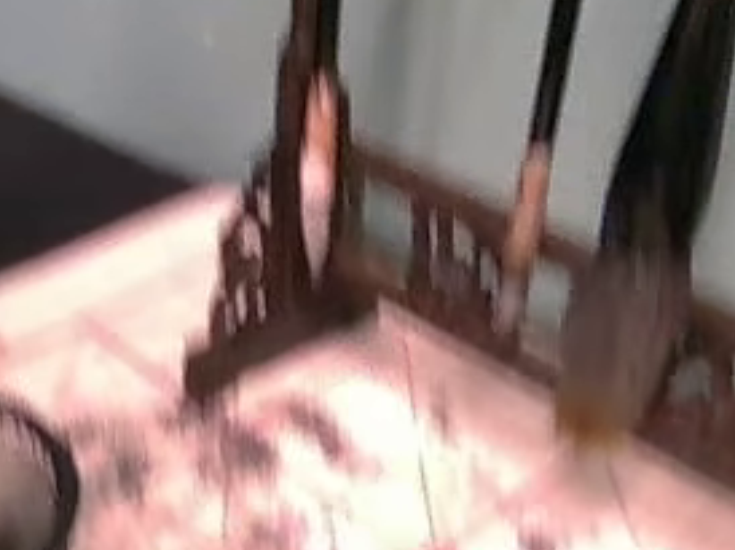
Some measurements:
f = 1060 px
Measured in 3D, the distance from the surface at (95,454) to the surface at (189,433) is 4.3 cm.
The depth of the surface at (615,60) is 43.1 cm.
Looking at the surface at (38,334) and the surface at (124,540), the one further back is the surface at (38,334).
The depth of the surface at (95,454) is 45.1 cm.
